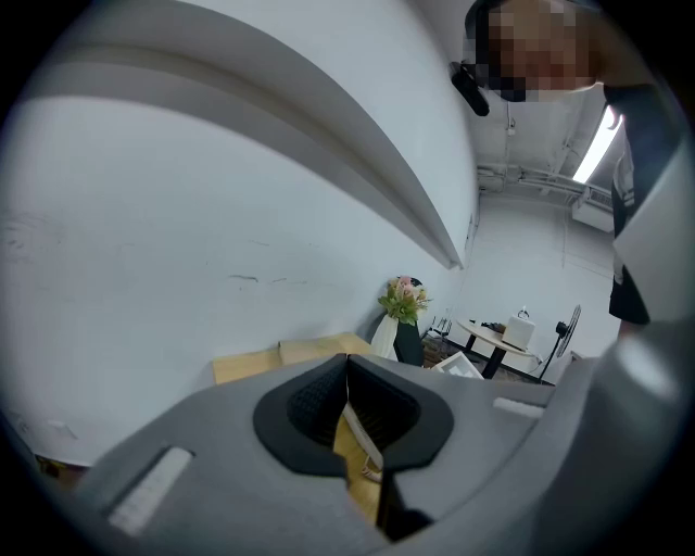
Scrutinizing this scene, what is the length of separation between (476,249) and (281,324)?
3.755 metres

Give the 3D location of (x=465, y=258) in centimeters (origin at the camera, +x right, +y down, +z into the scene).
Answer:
(221.9, -31.2, 272.2)

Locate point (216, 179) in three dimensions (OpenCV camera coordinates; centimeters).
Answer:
(-30.4, -22.2, 28.6)

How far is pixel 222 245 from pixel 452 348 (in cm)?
378.2

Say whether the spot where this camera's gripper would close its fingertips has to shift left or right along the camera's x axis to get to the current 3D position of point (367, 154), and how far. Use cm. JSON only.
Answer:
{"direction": "right", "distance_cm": 6.3}

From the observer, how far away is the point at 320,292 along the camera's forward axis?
24.41 inches

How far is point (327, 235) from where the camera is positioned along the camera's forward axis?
56.5 cm

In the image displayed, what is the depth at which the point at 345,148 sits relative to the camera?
0.497m

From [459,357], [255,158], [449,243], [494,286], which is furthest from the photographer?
[494,286]

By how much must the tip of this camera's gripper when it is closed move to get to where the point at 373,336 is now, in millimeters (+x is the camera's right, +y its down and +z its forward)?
(155, 350, 932)

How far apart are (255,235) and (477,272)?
373.8 centimetres

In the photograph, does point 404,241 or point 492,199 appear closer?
point 404,241

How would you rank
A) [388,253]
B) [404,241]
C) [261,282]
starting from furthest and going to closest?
[404,241]
[388,253]
[261,282]

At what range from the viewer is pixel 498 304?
248.5 centimetres

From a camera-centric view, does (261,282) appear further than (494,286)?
No

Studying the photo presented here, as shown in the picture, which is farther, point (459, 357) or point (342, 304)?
point (342, 304)

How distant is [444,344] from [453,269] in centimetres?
130.3

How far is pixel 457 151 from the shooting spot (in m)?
0.991

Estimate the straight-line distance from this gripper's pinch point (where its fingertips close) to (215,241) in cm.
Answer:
41.7

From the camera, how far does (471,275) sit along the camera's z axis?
2.879 meters

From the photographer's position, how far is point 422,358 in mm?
1124

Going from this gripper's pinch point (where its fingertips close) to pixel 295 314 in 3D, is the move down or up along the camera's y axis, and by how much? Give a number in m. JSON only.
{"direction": "down", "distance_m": 0.086}

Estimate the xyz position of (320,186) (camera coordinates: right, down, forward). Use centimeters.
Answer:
(-8.8, -28.8, 48.7)

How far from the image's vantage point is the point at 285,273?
49.1cm

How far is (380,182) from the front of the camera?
0.681 metres

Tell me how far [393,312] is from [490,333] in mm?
1785

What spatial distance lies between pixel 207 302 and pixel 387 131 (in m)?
0.691
